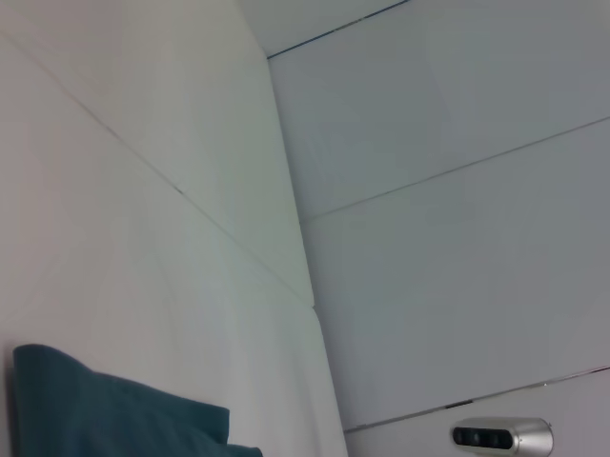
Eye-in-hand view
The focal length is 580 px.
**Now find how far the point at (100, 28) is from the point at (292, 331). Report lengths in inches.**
They're about 18 inches apart.

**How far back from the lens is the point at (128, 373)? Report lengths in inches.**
The point at (128, 373) sits about 16 inches away.

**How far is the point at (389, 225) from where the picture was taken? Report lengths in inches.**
I'd estimate 40 inches.

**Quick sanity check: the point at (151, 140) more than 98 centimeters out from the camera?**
no

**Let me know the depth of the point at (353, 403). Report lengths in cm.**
About 94 centimeters from the camera.

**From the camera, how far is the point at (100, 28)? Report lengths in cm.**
I'd estimate 53 centimeters.

